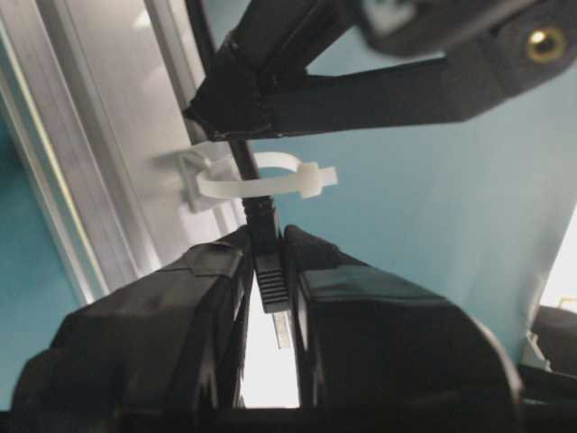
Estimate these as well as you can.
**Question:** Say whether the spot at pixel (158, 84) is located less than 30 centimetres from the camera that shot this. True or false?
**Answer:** true

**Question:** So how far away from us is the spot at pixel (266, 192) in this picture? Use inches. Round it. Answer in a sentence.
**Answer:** In camera coordinates, the spot at pixel (266, 192) has a depth of 6 inches.

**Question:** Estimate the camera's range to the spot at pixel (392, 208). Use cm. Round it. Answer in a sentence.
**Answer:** Relative to the camera, the spot at pixel (392, 208) sits at a depth of 27 centimetres.

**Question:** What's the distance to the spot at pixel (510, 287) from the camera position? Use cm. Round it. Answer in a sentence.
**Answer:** The camera sees the spot at pixel (510, 287) at a depth of 34 centimetres.

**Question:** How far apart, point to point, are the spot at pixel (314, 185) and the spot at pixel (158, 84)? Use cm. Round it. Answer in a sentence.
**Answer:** distance from the spot at pixel (314, 185) to the spot at pixel (158, 84) is roughly 6 centimetres

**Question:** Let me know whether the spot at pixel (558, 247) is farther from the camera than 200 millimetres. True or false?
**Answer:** true

